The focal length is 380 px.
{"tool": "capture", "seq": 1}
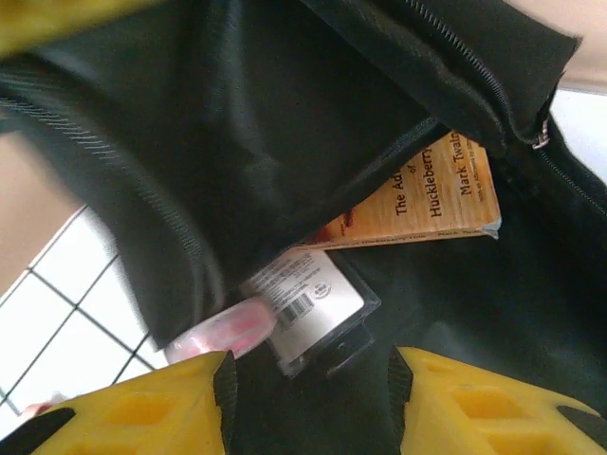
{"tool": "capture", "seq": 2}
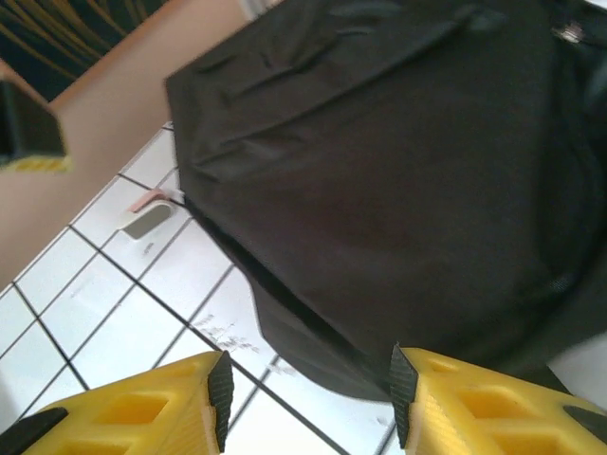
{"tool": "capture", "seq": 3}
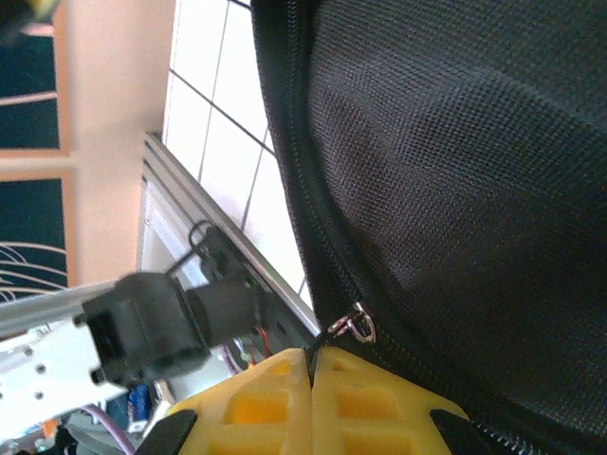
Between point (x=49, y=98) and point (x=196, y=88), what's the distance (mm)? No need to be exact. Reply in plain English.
That's roughly 189 mm.
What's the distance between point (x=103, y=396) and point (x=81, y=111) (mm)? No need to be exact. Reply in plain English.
Approximately 365 mm.
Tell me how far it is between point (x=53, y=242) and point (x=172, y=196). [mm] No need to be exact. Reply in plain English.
Just about 209 mm.
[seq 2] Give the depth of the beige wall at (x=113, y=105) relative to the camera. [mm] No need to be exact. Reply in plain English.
580 mm or so.
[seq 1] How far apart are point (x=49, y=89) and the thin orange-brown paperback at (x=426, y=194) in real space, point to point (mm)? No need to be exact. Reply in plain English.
Looks like 248 mm.
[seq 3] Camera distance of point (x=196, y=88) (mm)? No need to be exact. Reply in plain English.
About 416 mm.
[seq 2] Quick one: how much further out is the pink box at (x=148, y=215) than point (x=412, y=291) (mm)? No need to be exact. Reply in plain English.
The pink box at (x=148, y=215) is 258 mm farther back.
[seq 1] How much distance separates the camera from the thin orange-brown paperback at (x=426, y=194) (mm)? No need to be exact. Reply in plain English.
The camera is 279 mm from the thin orange-brown paperback at (x=426, y=194).
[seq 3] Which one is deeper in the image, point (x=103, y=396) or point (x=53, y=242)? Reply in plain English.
Point (x=53, y=242), it's more distant.
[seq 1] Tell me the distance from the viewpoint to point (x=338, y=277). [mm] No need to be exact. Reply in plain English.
It's about 300 mm away.
